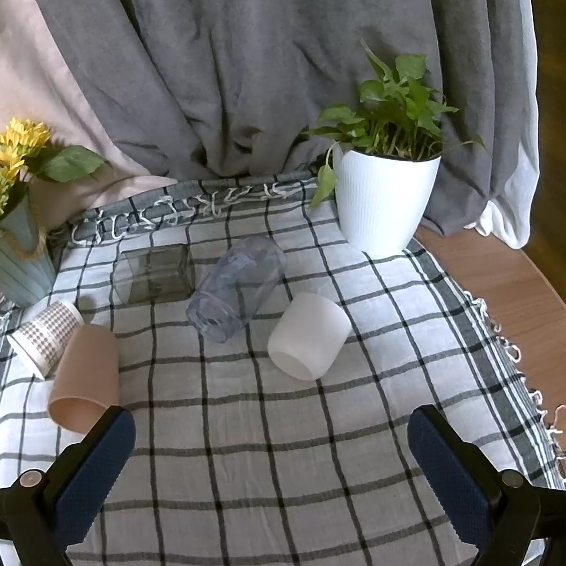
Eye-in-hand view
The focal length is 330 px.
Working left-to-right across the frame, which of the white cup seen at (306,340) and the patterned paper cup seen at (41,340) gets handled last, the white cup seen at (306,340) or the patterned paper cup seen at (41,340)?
the white cup
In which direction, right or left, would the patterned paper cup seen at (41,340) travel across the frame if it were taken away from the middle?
left
